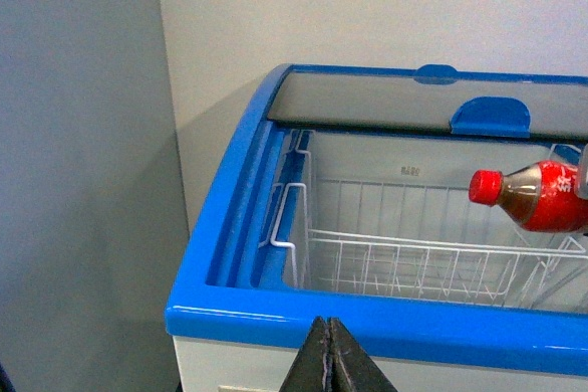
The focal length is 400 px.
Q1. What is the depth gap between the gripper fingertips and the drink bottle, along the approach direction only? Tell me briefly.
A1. 22.4 centimetres forward.

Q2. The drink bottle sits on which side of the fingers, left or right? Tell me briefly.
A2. Right, as far as I can tell.

